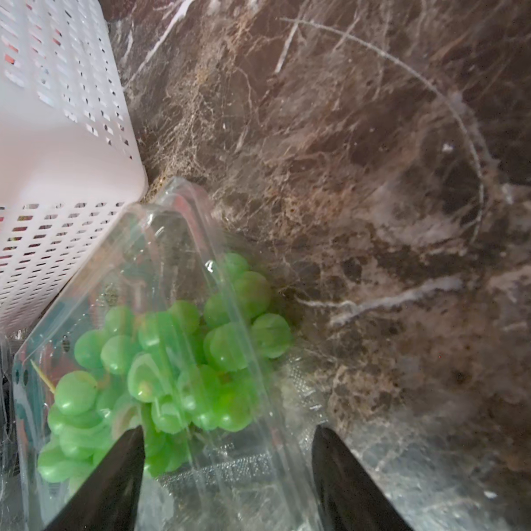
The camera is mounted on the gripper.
How far up or down in the gripper frame must the TCP shift to be aligned with the white basket at column 20, row 138? Answer: up: 7.9 centimeters
Guess how far the white basket at column 20, row 138 is from the lens. Answer: 12.6 centimeters
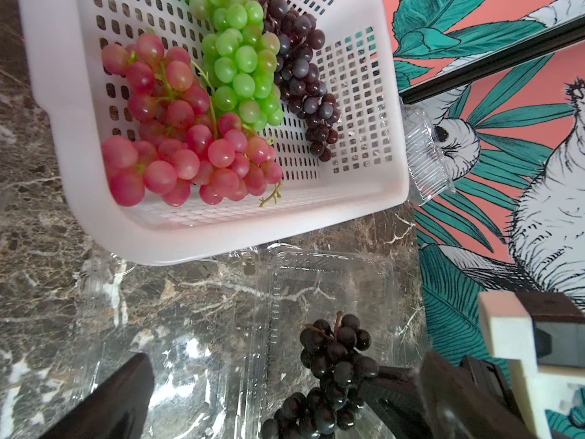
Guess how far the container at column 322, row 278 is from the lens. Answer: 36.8 centimeters
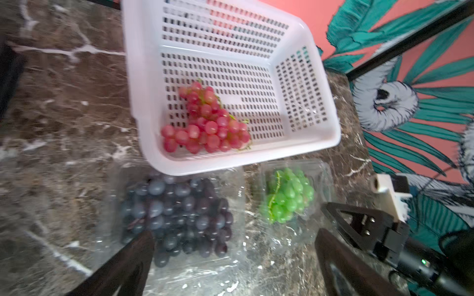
Guess how far the dark grapes at column 177, row 212 is from the lens. Answer: 20.0 centimeters
